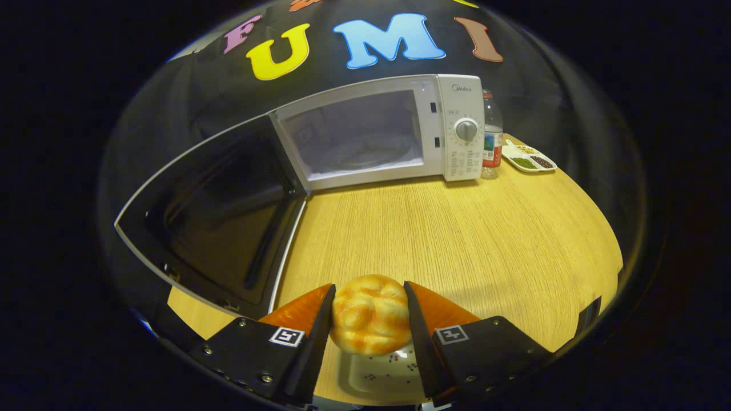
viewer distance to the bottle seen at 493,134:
27.4 cm
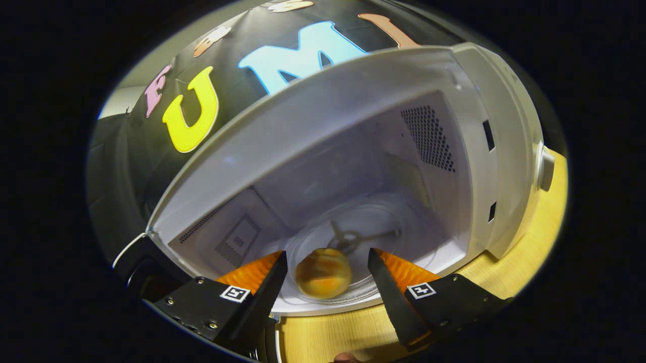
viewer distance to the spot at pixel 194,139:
39.9 cm
